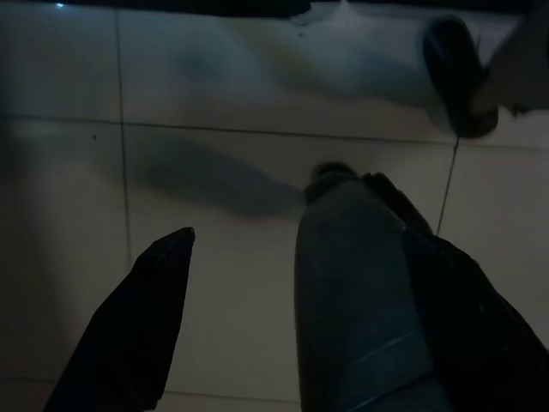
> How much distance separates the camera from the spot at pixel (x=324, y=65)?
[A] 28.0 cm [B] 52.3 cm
[B] 52.3 cm
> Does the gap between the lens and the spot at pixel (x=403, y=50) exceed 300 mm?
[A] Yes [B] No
[A] Yes
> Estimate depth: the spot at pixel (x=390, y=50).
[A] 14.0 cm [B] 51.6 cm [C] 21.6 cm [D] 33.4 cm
[B] 51.6 cm
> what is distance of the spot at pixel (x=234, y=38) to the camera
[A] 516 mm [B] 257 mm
[A] 516 mm
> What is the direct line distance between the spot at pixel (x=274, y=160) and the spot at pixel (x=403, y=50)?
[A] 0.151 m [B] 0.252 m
[B] 0.252 m
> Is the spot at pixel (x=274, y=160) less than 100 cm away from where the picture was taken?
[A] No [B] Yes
[B] Yes
